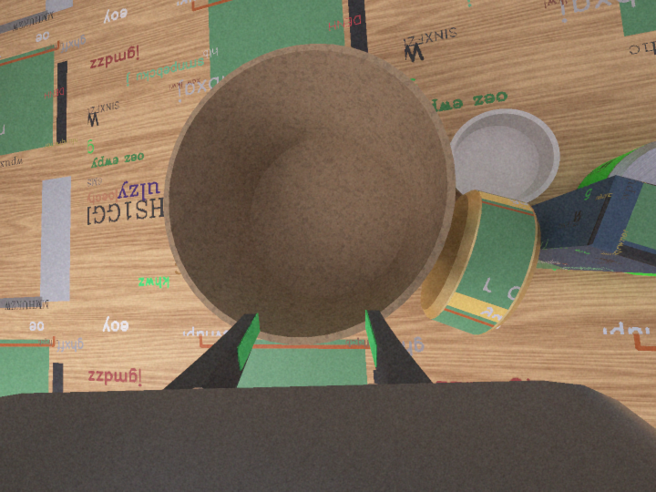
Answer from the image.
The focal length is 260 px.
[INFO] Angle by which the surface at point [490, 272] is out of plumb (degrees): 82
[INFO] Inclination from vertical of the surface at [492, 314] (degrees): 53
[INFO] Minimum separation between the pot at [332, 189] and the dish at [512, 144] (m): 0.026
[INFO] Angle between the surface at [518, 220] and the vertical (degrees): 57
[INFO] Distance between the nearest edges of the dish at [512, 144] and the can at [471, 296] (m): 0.011
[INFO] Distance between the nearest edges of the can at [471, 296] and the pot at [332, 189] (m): 0.008
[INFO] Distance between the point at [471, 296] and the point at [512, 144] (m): 0.144
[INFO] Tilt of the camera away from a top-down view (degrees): 12
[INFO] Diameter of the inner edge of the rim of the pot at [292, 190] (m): 0.162
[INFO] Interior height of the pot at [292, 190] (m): 0.081
